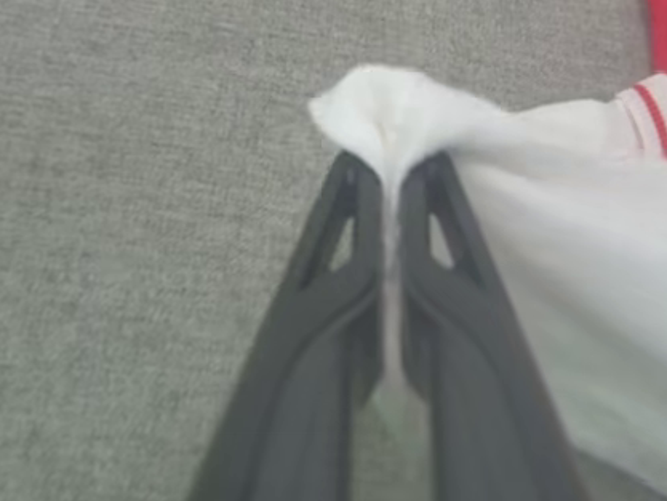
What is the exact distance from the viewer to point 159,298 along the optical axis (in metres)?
0.16

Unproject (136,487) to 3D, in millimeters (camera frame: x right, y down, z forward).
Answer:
(-34, 40, 148)

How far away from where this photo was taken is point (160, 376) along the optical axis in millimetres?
154

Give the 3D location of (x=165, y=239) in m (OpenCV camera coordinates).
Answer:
(-0.033, -0.003, 0.162)

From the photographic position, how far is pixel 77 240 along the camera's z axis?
16.0 centimetres

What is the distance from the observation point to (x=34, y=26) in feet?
0.58

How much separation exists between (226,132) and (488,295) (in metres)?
0.10

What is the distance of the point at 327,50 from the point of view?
18.3 centimetres

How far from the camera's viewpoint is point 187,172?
0.17 meters

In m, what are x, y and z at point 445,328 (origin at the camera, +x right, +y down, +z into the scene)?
(0.011, 0.007, 0.077)

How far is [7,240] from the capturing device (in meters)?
0.16

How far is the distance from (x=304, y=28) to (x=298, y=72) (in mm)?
13

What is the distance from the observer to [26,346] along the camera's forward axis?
0.502 ft

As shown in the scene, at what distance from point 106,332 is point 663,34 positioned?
152 mm

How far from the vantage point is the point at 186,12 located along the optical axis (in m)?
0.18
